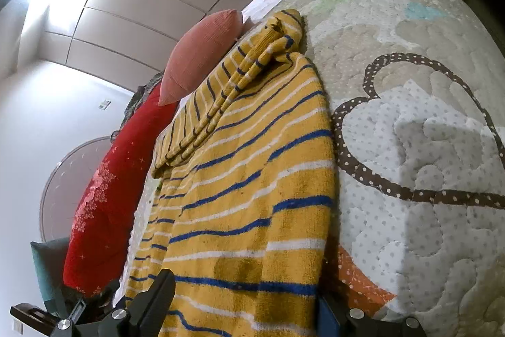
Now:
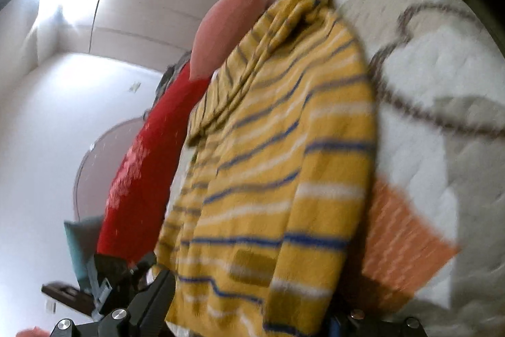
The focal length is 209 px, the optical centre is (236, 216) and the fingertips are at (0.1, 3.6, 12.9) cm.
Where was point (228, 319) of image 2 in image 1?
out of view
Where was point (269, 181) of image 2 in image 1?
[231, 228]
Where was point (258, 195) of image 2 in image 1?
[220, 241]
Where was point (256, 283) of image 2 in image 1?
[220, 319]
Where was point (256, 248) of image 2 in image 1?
[220, 290]
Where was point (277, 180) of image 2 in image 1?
[238, 229]
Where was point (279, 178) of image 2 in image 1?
[239, 226]
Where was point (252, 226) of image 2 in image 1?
[216, 270]
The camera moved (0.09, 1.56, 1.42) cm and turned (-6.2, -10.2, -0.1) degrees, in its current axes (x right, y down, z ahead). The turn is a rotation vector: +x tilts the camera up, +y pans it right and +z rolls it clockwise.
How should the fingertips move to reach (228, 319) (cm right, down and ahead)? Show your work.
Match in image 1: out of view, so can't triangulate
Depth by eye ≈ 13.1 cm
Right of the camera ≈ -0.5 cm
Down from the camera ≈ 7.1 cm
From the fingertips = (right, down, depth) - fingertips = (-0.5, 7.1, 13.1) - (0.1, 3.6, 12.9) = (-0.6, 3.5, 0.2) cm
Would the fingertips close on that exact spot? no
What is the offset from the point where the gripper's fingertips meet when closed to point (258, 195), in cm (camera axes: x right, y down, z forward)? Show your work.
Match in image 1: (220, 241)
Lens distortion: small
With the camera's turn undone = (220, 241) rotated by (6.2, 10.2, 0.1) degrees = (257, 218)
Shift in y = 218 - 195 = 23 px
Pixels from centre = 218 - 216 = 2 px
Depth = (focal length · move down - pixels from centre · move ahead) / shift = (209 · 1.56 - 2 · 1.42) / 23 = (326.04 - 2.84) / 23 = 323.2 / 23 = 14.1 cm
Right of the camera = (x - centre x) · depth / focal length = (258 - 236) · 14.1 / 209 = 1.5 cm
Down from the camera = (y - centre y) · depth / focal length = (195 - 216) · 14.1 / 209 = -1.4 cm
From the fingertips = (right, down, depth) - fingertips = (1.5, -1.4, 14.1) - (0.1, 3.6, 12.9) = (1.4, -5.0, 1.2) cm
Would the fingertips close on that exact spot? no
